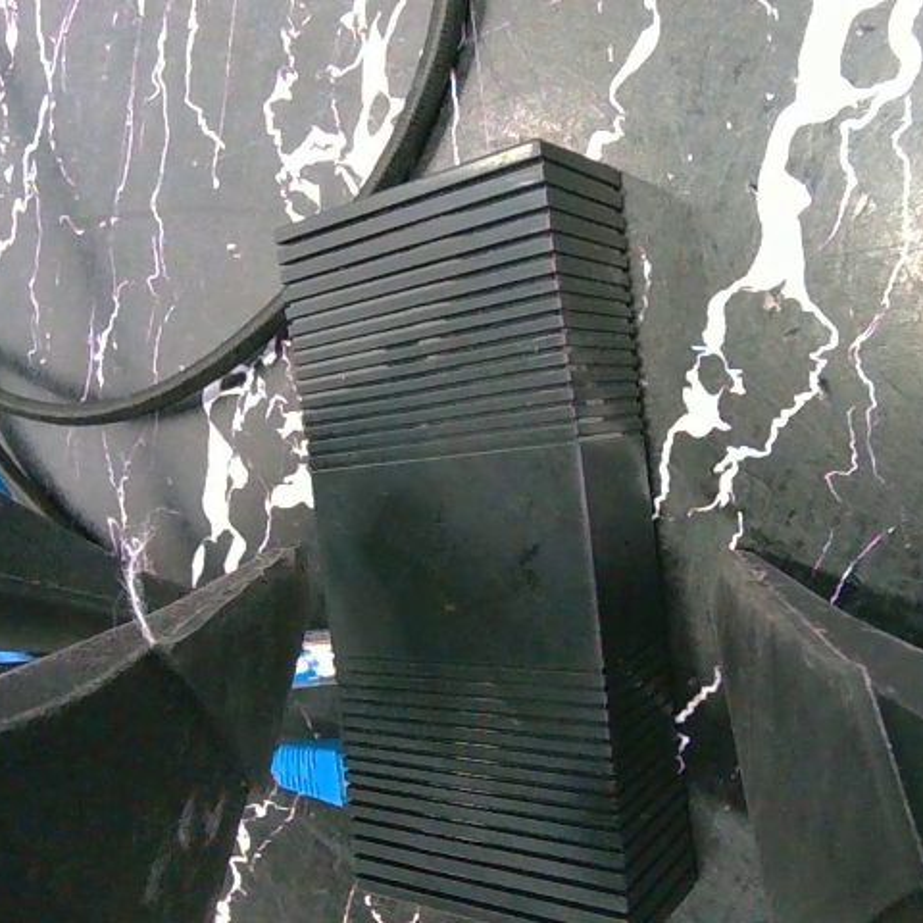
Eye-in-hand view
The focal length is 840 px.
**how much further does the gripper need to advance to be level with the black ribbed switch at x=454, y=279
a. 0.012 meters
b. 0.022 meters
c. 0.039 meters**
c

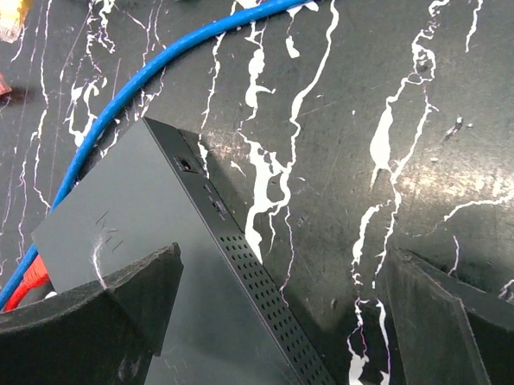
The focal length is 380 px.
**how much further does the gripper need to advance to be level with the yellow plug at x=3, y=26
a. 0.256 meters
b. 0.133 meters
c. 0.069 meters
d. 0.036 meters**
b

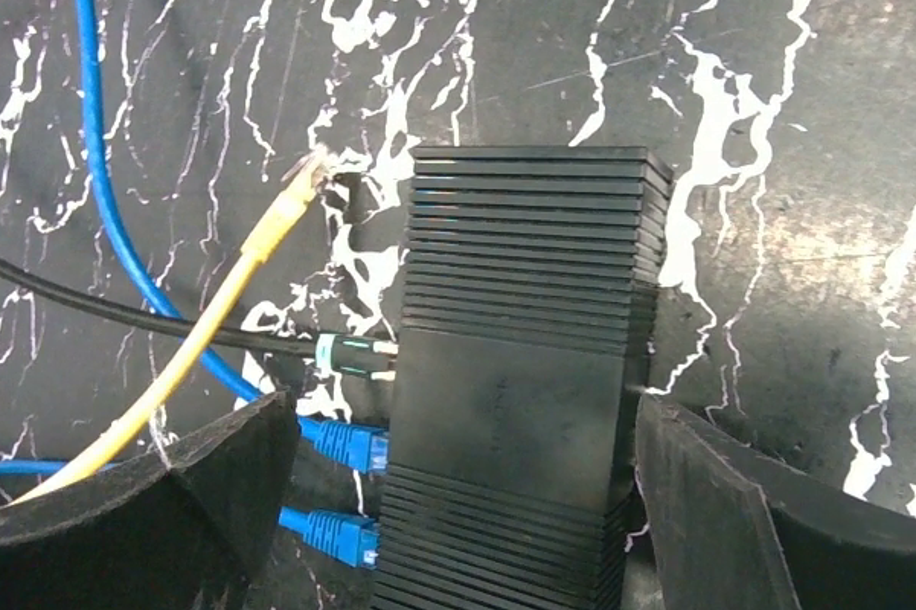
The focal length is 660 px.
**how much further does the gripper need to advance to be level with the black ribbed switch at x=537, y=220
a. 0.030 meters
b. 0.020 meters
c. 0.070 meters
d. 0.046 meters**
d

